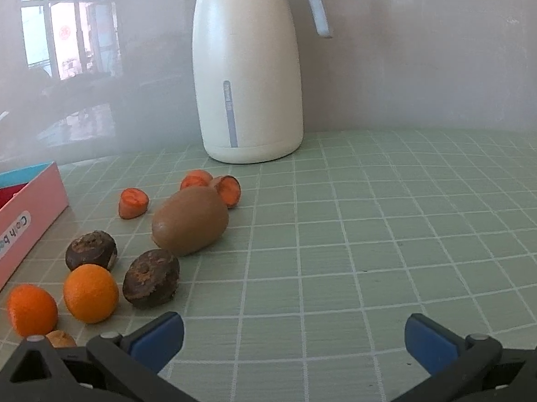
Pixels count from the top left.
Input: Planning a pinch grasp: is the kiwi narrower than the 2.6cm finger gap? Write 1 for yes and 0 for no.
Output: 0
Input: At what distance from the camera does the kiwi appear, in centimetres?
Output: 23.5cm
Input: Could you work out the distance between the box at column 5, row 239 and the kiwi at column 190, row 226, in centimetres?
Output: 19.1cm
Input: nearer the camera? the white jug or the box
Output: the box
